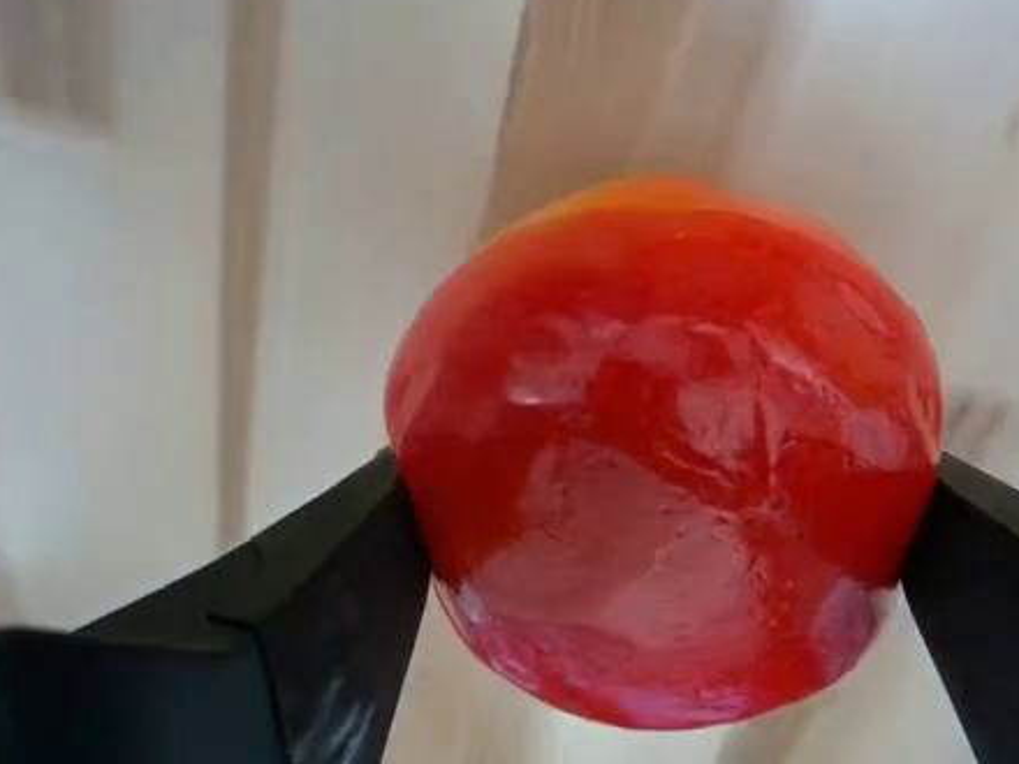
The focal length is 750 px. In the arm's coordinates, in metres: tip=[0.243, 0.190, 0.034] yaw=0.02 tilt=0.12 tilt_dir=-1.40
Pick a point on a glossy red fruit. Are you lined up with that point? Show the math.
Glossy red fruit: pixel (665, 401)
Going straight down, the gripper lands at: (665, 481)
Gap right in the image ~ -0.003 m
Gap up in the image ~ 0.026 m
Image right, in the arm's axes = (cos(yaw), sin(yaw)) = (cos(0.02), sin(0.02)) = (1.000, 0.020)
Image up, in the arm's axes = (-sin(yaw), cos(yaw)) = (-0.020, 1.000)
Move = gap right * image right + gap up * image up = -0.003 * (1.000, 0.020) + 0.026 * (-0.020, 1.000) = (-0.004, 0.026) m
Goal = tip + move = (0.243, 0.190) + (-0.004, 0.026) = (0.239, 0.216) m
Distance to move = sqrt((-0.004)**2 + 0.026**2) = 0.026 m
Lined up (within 0.02 m)? 0.026 >= 0.02, so no
